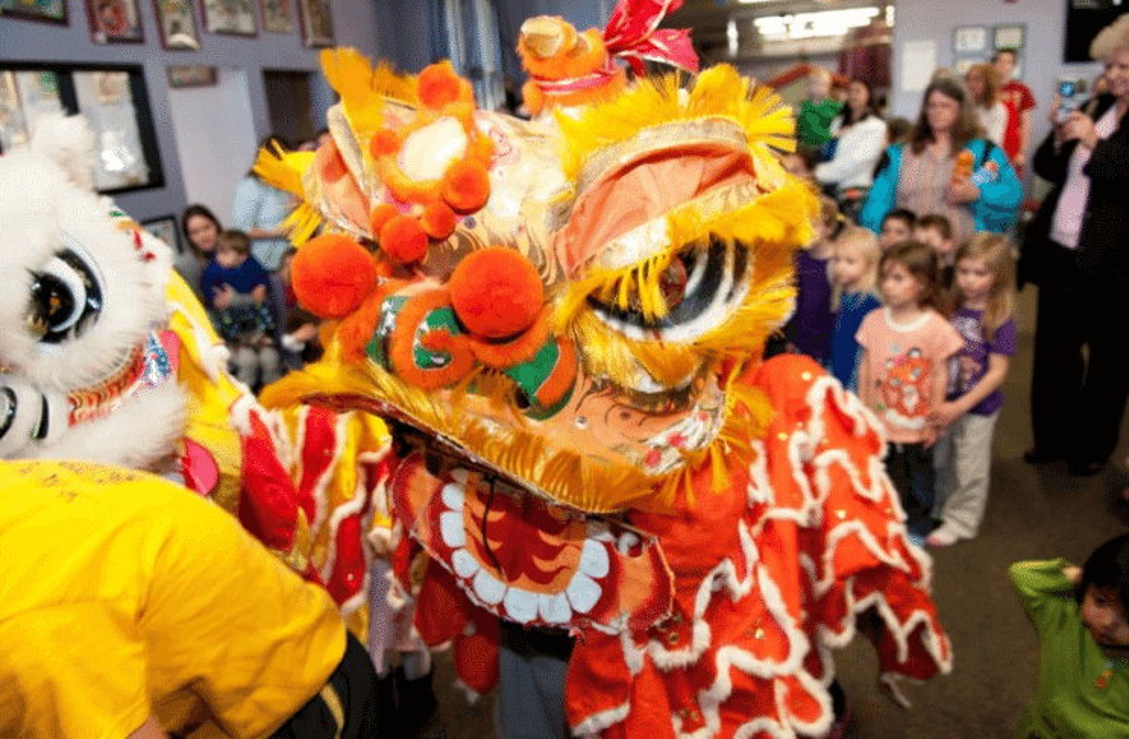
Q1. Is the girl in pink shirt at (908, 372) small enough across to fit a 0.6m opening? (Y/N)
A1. Y

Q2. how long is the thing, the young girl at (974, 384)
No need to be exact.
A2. 1.1m

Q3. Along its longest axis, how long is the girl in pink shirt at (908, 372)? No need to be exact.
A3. 1.0m

